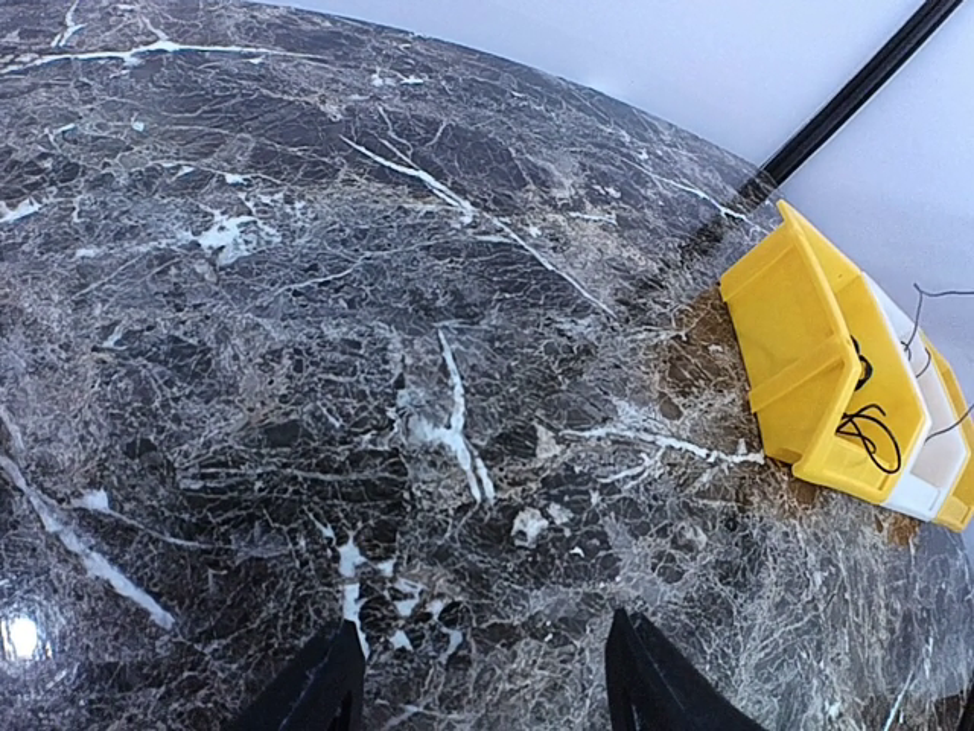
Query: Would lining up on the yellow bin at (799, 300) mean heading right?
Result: Yes.
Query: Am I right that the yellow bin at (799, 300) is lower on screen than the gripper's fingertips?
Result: No.
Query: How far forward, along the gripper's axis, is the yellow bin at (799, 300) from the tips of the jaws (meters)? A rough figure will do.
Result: Around 0.20 m to go.
